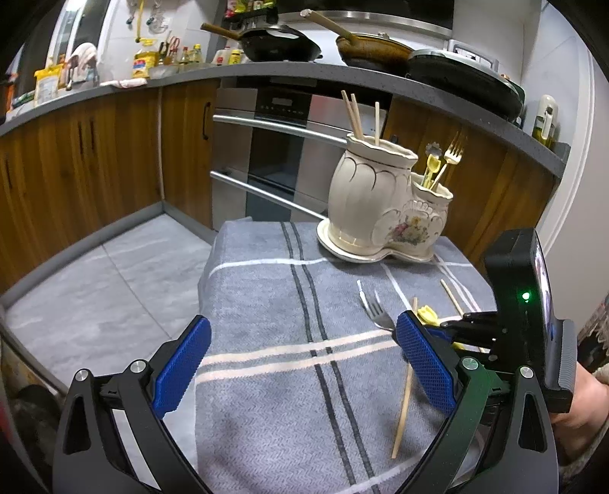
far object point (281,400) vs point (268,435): point (281,400)
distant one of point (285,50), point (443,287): point (285,50)
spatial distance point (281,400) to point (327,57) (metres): 1.31
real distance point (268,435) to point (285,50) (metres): 1.12
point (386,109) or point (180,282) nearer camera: point (386,109)
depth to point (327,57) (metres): 0.88
